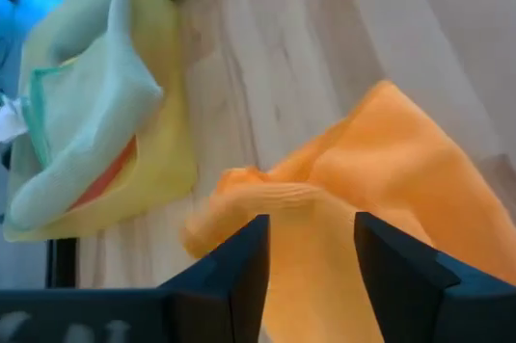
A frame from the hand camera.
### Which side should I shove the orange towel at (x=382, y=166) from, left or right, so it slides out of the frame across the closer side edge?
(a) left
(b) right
(a) left

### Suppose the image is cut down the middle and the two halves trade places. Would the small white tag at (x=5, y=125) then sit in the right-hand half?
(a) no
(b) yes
(b) yes

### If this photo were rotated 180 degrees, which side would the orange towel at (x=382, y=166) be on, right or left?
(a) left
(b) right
(a) left

